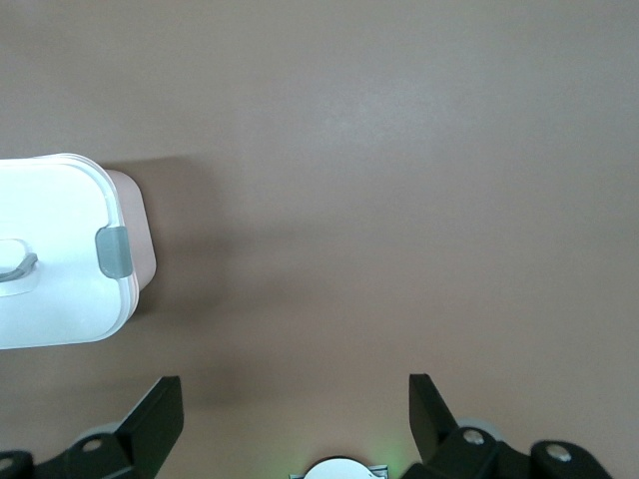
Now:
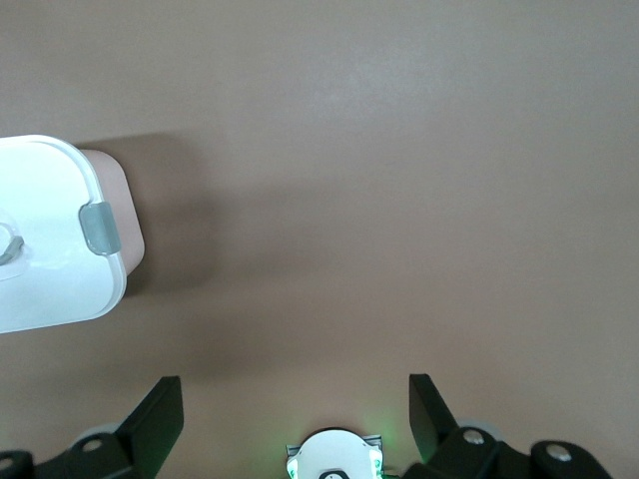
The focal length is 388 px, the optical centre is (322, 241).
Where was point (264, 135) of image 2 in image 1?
[275, 160]
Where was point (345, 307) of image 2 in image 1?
[353, 332]
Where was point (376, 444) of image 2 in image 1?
[383, 475]
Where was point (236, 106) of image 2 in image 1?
[249, 132]
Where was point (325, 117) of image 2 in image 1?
[336, 144]
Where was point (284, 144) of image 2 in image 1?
[294, 169]
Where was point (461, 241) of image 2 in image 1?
[468, 267]
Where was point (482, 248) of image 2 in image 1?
[489, 274]
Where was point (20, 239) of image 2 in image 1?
[34, 255]
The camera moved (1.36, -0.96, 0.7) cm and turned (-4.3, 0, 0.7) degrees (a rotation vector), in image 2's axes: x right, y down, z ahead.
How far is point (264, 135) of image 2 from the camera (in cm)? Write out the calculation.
Match in image 1: (275, 160)
Lens distortion: small
Without the rotation = (275, 160) rotated by (4.3, 0, -0.7) degrees = (273, 130)
Shift in x = 273 - 264 = 9 px, too small to triangulate
Estimated depth ≈ 58.6 cm
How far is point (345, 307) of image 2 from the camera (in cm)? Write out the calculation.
Match in image 1: (353, 332)
Lens distortion: small
Without the rotation = (353, 332) rotated by (4.3, 0, -0.7) degrees = (353, 301)
Shift in x = 353 - 345 = 8 px, too small to triangulate
Estimated depth ≈ 66.6 cm
